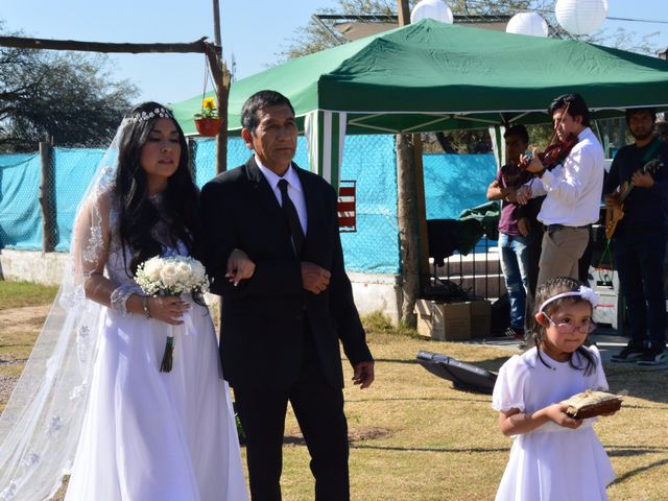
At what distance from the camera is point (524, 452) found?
3881 millimetres

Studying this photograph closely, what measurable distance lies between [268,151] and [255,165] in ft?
0.29

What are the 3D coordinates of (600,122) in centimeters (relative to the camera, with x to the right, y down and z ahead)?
(438, -210, 1717)

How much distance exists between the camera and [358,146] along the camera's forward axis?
12703 mm

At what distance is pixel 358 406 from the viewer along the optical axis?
301 inches

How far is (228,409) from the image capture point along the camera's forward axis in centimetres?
425

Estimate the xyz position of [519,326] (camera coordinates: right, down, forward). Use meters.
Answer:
(1.90, 0.77, 10.72)

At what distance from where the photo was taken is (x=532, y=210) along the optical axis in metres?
9.48

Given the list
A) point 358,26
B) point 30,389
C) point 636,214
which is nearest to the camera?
point 30,389

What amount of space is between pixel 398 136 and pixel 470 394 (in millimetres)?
4417

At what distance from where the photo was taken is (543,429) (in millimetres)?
3840

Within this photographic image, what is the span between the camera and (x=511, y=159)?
9.70 meters

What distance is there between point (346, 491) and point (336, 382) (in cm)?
44

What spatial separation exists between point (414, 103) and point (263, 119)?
454 cm

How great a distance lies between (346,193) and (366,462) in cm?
559

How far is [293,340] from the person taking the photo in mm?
3994

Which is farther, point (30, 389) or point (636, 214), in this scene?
point (636, 214)

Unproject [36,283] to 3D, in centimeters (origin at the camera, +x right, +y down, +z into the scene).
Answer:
(-503, 55, 1766)

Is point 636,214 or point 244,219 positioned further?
point 636,214

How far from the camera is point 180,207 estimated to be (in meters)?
4.21

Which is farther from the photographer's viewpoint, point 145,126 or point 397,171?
point 397,171

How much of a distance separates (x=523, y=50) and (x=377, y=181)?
2.92 meters

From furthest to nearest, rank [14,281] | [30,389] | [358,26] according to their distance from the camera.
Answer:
[358,26]
[14,281]
[30,389]
